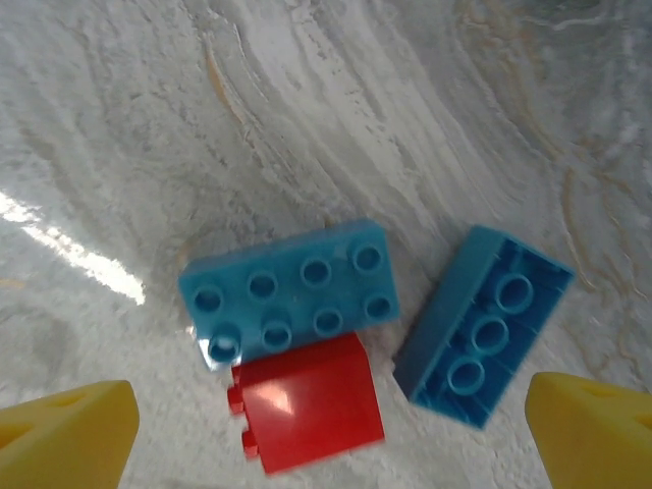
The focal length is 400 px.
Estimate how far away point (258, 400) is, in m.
0.11
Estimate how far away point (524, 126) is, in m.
0.14
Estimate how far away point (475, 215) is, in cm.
14.6
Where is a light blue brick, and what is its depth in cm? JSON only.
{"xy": [290, 290], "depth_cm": 12.0}
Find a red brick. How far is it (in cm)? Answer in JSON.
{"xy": [306, 408], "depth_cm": 11.6}
